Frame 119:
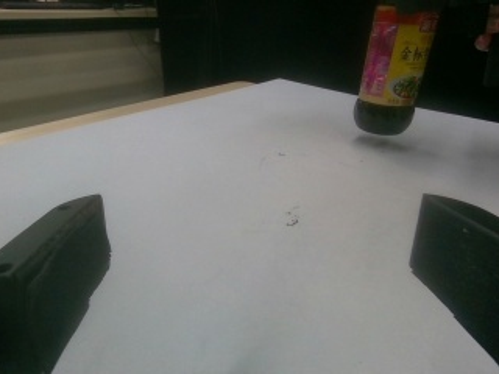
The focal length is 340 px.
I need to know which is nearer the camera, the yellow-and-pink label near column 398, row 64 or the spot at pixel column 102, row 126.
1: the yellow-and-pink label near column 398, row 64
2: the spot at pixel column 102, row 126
1

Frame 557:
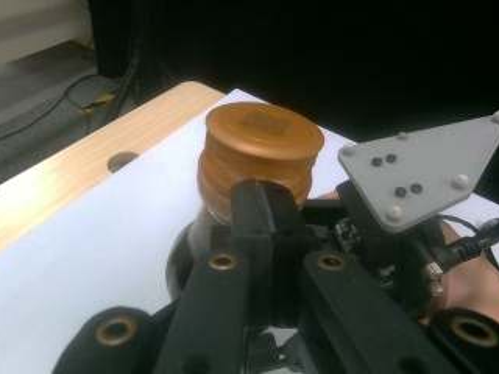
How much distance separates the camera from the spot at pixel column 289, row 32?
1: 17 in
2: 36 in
2

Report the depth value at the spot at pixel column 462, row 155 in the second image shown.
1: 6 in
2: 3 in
1

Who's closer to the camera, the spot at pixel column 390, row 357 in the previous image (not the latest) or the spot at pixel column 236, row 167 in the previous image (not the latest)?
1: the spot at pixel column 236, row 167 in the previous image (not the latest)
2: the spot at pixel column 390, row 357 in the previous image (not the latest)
2

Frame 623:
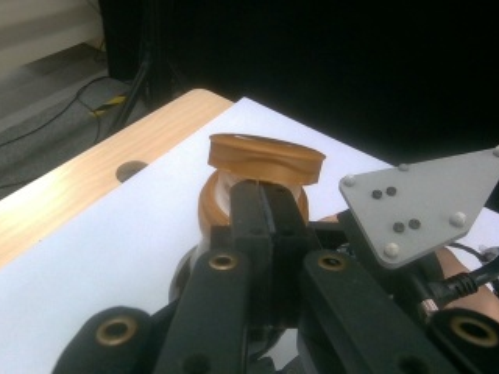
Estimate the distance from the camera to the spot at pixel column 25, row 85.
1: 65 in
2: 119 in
1

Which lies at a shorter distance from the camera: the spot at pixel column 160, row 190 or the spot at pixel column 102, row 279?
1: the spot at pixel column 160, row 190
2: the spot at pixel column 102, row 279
2

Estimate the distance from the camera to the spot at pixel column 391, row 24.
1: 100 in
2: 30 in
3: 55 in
2

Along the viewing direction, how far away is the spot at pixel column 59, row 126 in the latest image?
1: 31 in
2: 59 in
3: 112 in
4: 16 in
2

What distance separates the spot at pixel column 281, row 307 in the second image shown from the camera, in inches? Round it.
3 in

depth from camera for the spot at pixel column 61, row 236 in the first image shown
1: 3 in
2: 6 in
1

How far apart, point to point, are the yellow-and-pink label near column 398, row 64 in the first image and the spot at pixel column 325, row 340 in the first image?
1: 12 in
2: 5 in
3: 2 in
1

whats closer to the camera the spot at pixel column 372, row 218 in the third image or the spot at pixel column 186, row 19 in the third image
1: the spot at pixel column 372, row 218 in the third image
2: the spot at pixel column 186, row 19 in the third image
1

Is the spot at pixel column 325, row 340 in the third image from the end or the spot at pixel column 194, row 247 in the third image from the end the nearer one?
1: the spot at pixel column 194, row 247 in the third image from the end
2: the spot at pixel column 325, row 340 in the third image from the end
2

